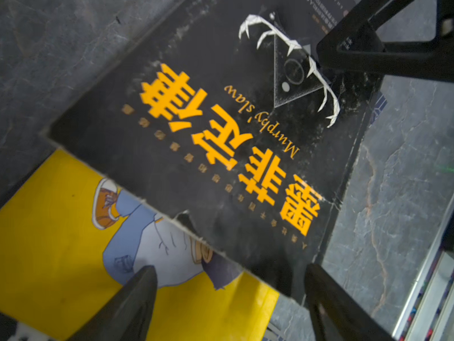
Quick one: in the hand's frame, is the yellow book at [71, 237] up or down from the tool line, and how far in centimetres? 2.2 cm up
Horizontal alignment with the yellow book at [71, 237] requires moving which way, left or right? left
